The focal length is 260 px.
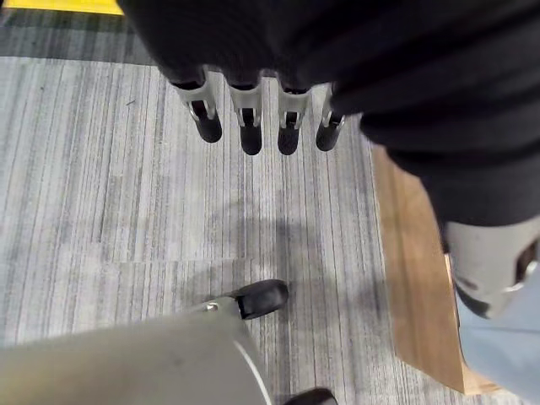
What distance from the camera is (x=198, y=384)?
13.8 cm

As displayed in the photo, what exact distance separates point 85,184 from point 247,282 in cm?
40.4

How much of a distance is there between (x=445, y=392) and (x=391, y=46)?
0.72 metres

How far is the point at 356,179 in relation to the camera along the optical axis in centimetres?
64.0

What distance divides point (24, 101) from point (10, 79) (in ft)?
0.23

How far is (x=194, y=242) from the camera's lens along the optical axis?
1.859ft

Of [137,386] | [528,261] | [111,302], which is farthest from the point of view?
[111,302]

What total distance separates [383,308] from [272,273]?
257mm

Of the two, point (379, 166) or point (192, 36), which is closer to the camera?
point (192, 36)

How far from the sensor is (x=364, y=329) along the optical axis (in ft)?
1.86

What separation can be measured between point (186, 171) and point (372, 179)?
44.1cm

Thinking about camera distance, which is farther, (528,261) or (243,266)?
(243,266)

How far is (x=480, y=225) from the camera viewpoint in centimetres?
6.1

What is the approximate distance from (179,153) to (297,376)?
540mm

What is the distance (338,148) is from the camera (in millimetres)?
652

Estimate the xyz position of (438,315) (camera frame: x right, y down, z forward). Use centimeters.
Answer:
(28.0, 17.0, 46.0)

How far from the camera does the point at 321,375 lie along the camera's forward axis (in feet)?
1.77

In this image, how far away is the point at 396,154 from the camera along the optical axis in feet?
0.22

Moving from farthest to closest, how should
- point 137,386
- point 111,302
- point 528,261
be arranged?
point 111,302, point 137,386, point 528,261

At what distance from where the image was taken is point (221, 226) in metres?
0.58

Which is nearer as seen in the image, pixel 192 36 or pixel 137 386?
pixel 192 36

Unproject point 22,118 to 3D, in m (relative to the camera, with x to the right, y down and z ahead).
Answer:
(-0.559, -0.219, 0.576)

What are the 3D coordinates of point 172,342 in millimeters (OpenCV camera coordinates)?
(-64, 77, 163)
